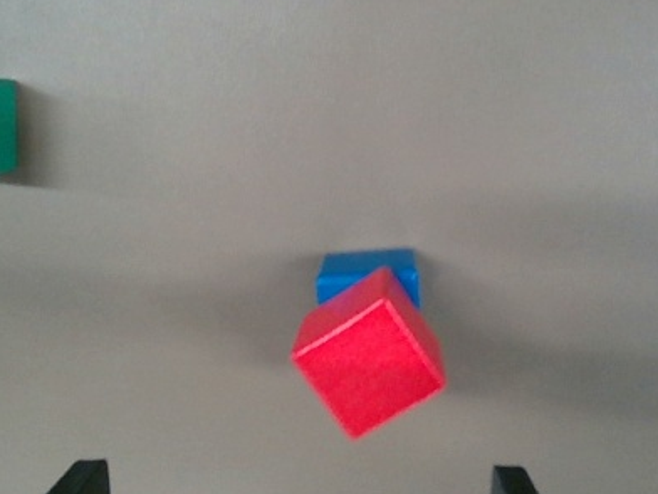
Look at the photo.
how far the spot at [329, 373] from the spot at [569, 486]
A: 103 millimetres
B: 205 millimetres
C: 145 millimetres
B: 205 millimetres

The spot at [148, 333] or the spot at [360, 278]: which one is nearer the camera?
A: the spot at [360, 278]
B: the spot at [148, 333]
A: the spot at [360, 278]

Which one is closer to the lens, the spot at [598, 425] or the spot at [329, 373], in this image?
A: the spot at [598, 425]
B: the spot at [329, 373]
B: the spot at [329, 373]

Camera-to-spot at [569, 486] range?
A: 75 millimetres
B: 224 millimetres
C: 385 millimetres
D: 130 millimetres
C: 385 millimetres

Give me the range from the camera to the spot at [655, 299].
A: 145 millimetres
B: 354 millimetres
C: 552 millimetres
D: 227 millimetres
B: 354 millimetres

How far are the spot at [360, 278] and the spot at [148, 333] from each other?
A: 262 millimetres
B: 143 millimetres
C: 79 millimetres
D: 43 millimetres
B: 143 millimetres

